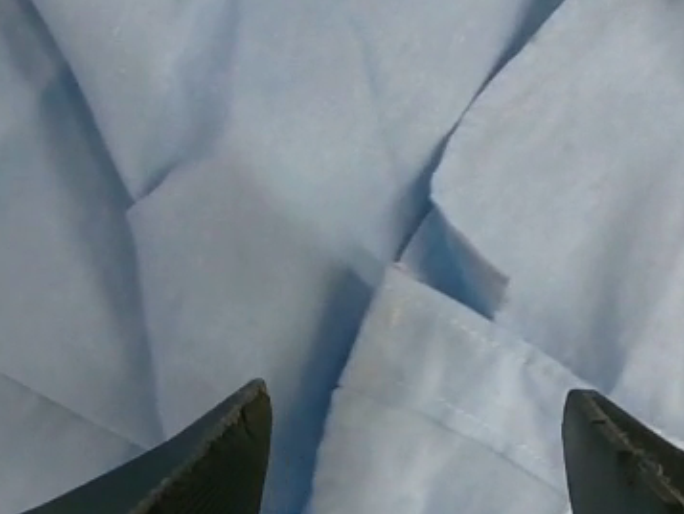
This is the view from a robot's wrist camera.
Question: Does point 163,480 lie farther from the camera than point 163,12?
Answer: No.

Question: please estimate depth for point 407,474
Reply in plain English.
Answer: The camera is 19.9 cm from point 407,474.

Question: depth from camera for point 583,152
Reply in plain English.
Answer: I'd say 20.6 cm.

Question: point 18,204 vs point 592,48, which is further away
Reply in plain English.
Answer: I'd go with point 592,48.

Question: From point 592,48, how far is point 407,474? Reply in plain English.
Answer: Straight line: 12.7 cm.

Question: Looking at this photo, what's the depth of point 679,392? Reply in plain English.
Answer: It's 19.7 cm away.

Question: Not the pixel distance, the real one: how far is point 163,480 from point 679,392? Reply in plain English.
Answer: Just about 15.3 cm.

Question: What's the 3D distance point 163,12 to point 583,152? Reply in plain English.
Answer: Around 11.3 cm.

